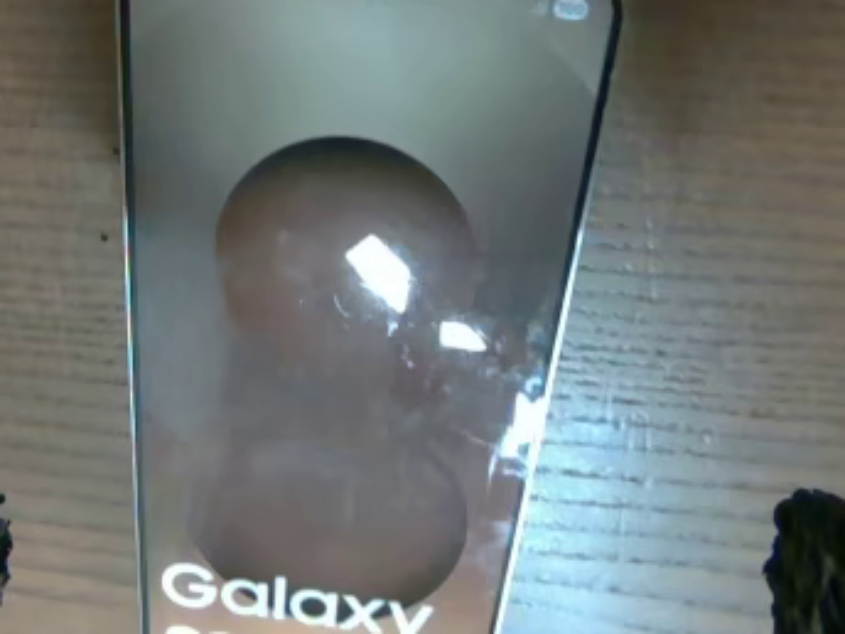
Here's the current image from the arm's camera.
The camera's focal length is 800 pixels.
Query: After going 3.1 centimeters forward, am I still short of the phone at pixel (364,87)? True or false?
Result: true
Query: Give the up/down error between the gripper's forward axis and the phone at pixel (364,87), measured in the wrist camera view.
Result: up by 4.1 centimeters
Query: From the jaws, how far left or right is the phone at pixel (364,87)?
Result: left by 0.4 centimeters
